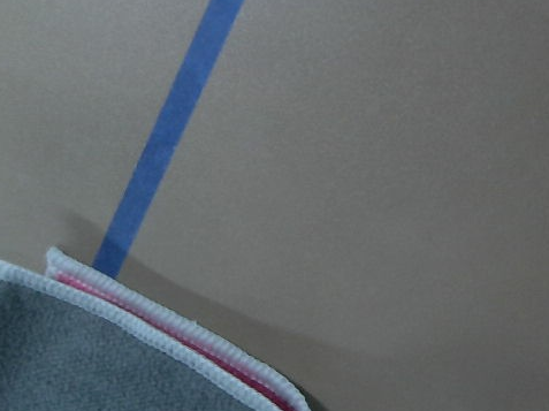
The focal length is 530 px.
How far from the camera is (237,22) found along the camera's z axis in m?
0.16

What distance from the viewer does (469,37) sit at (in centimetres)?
14.7

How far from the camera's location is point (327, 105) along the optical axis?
0.16m

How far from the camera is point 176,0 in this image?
0.17 metres

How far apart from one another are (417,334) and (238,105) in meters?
0.09

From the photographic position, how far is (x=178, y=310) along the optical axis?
7.12 inches

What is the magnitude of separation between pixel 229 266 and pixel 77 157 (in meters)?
0.07

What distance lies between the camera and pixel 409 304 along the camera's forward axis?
16.2 cm

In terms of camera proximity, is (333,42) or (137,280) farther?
(137,280)

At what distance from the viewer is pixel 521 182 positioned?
0.491 feet

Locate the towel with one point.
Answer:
[98,386]

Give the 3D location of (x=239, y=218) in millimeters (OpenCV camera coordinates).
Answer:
(-11, 4, 171)

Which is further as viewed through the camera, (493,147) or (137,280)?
(137,280)

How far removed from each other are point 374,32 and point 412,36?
11 mm

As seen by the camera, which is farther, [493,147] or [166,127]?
[166,127]

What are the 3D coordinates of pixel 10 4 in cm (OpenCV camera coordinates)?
(-9.3, -7.1, 18.0)

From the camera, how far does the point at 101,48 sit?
17.4 centimetres

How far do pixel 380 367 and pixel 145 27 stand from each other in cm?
13.1
